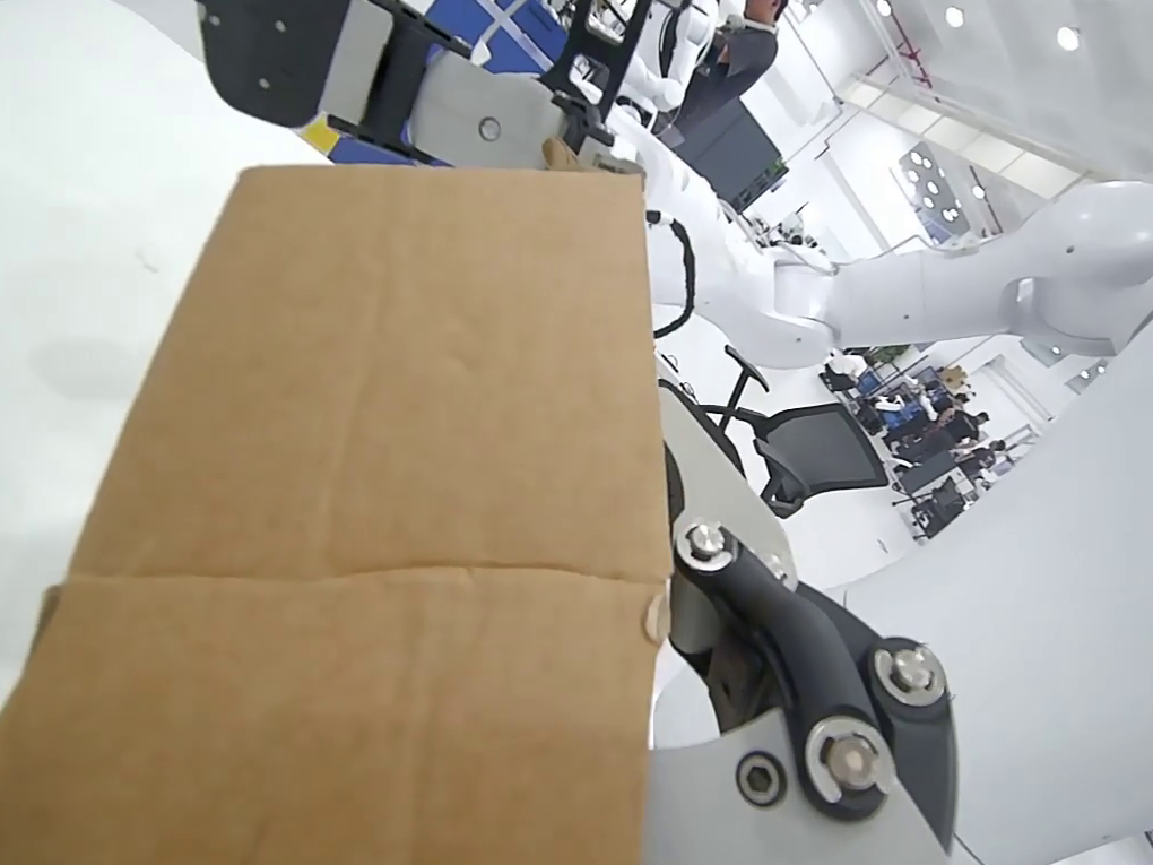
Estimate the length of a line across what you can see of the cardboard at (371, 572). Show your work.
Real size ~ 6.9 cm
Opposite edges: (72, 563), (664, 582)
Apparent size = sqrt((664 - 72)**2 + (582 - 563)**2) = 592 px
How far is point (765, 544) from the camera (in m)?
0.089
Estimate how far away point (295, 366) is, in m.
0.077
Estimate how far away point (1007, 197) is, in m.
5.874
